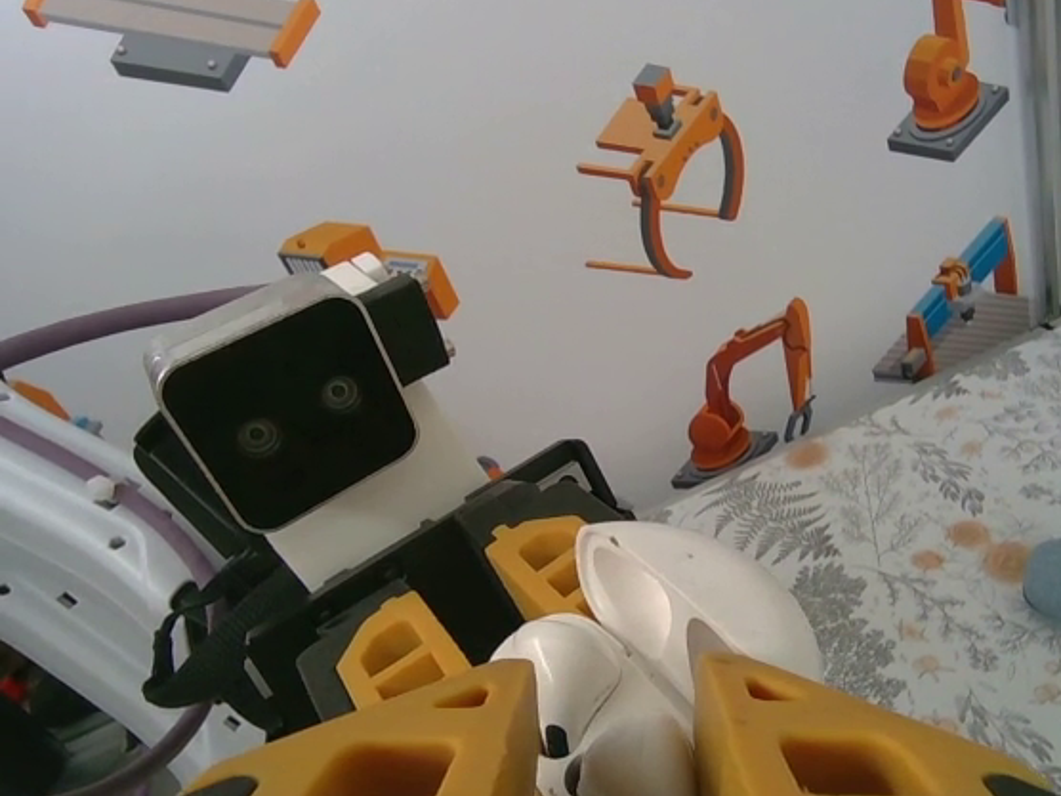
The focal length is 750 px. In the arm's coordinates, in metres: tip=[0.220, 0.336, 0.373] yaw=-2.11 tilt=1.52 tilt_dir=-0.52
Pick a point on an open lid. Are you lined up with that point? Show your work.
Open lid: at (687, 596)
Where the gripper would land if lowered vertically: (630, 720)
Offset right in the image ≈ 0.011 m
Offset up in the image ≈ 0.011 m
Image right, in the arm's axes = (cos(yaw), sin(yaw)) = (cos(-2.11), sin(-2.11)) = (-0.513, -0.858)
Image up, in the arm's axes = (-sin(yaw), cos(yaw)) = (0.858, -0.513)
Move = offset right × image right + offset up × image up = 0.011 × (-0.513, -0.858) + 0.011 × (0.858, -0.513) = (0.004, -0.015) m
Target = tip + move = (0.220, 0.336) + (0.004, -0.015) = (0.224, 0.321) m
Length of the move = √(0.004² + (-0.015)²) = 0.016 m
Lined up (within 0.02 m)? 0.016 < 0.02, so yes
